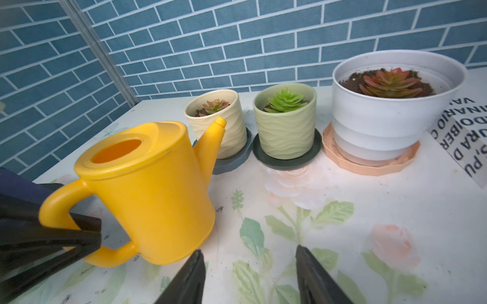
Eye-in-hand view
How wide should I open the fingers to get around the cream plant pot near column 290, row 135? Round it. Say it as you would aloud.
Nine centimetres.

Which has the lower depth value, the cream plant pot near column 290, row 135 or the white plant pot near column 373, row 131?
The white plant pot.

